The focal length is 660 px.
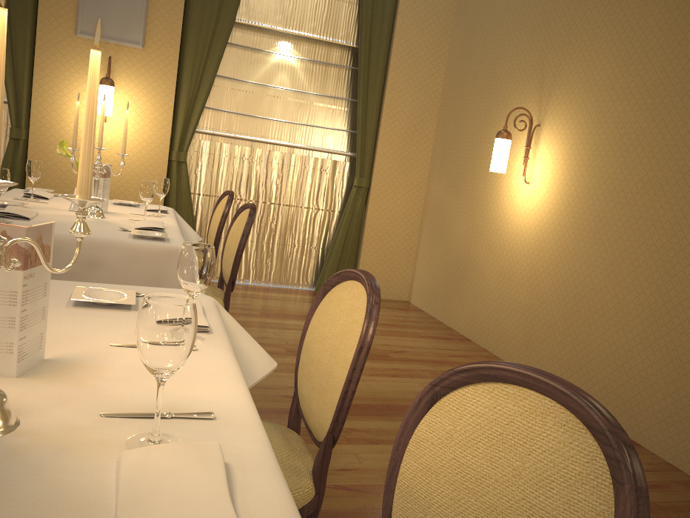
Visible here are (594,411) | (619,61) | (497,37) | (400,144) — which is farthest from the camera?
(400,144)

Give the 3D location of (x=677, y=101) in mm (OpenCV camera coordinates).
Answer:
(1744, -823, 3453)

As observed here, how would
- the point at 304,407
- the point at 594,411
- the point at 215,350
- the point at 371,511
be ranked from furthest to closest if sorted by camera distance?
the point at 371,511
the point at 304,407
the point at 215,350
the point at 594,411

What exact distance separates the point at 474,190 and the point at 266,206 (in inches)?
75.4

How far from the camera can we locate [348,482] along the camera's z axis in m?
2.56

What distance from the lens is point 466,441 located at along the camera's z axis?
1.02m

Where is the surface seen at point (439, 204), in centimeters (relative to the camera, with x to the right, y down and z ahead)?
(86, -50, 602)

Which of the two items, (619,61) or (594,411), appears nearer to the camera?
(594,411)

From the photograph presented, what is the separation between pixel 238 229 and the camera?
338 centimetres

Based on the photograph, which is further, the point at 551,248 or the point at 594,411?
the point at 551,248

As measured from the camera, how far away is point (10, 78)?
5.18 meters

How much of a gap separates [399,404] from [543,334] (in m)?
1.34

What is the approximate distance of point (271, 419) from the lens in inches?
121

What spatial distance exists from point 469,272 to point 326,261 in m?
1.48

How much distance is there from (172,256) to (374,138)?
351 centimetres

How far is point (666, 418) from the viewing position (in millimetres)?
3310

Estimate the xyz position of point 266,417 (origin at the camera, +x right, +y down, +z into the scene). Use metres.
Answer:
(-0.37, 0.75, 3.08)

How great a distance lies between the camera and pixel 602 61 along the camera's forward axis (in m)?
4.06

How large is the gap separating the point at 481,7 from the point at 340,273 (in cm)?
456

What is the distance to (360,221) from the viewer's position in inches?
245

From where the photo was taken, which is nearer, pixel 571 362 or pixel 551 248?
pixel 571 362

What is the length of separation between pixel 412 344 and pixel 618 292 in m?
1.58

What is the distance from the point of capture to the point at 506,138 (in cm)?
451
